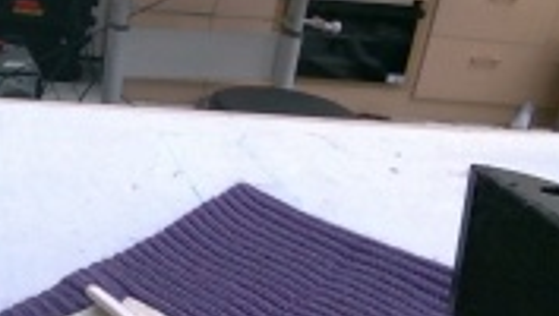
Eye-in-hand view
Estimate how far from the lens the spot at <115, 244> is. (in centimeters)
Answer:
about 29.5cm
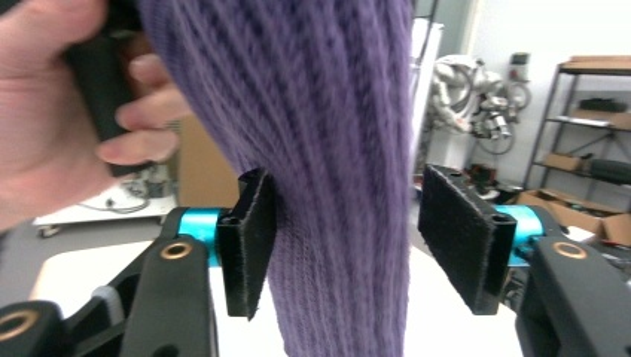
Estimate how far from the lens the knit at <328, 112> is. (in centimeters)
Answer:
about 9.5cm
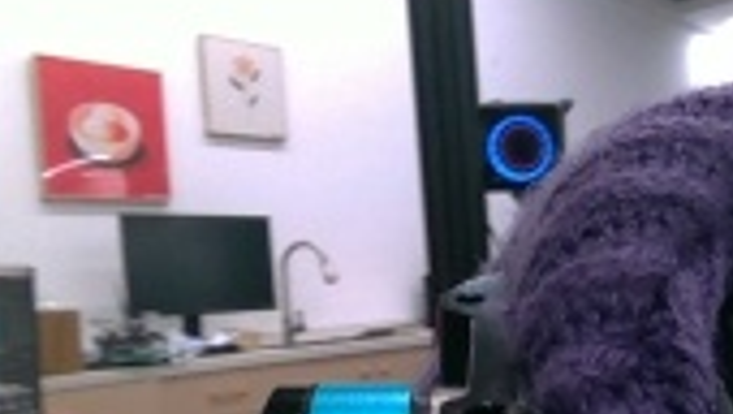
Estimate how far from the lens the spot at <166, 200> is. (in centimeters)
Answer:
about 371.9cm
